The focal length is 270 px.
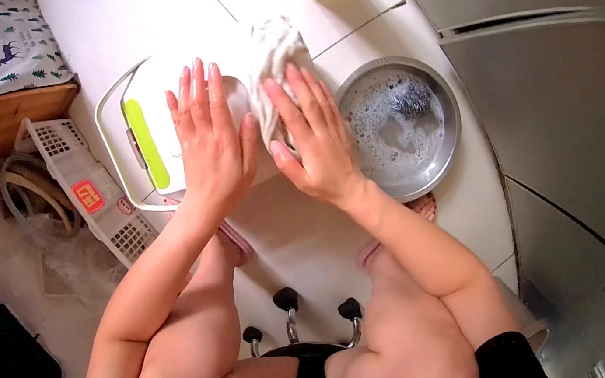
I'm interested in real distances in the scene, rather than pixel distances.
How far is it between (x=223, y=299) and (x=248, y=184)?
0.19 meters

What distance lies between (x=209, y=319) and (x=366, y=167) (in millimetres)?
387

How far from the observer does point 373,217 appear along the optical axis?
1.042 feet

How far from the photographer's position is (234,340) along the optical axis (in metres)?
0.31

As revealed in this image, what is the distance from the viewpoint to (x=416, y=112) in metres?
0.46

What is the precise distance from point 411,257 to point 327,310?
0.49 m

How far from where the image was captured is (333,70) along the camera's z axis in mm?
472

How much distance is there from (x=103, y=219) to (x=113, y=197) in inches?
3.76

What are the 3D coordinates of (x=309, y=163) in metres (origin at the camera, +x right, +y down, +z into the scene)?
(0.008, -0.028, 0.299)

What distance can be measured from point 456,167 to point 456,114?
133 millimetres

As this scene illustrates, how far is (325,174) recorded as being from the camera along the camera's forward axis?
0.996 ft

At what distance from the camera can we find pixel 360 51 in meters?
0.46

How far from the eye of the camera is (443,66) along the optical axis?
0.46 m

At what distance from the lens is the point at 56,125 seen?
1.353 feet

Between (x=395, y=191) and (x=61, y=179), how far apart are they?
0.69 meters

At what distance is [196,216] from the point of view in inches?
10.68

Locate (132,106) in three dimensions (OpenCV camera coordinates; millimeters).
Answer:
(-235, -114, 309)

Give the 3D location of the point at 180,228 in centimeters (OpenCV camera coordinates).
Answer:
(-13.1, 4.5, 27.0)
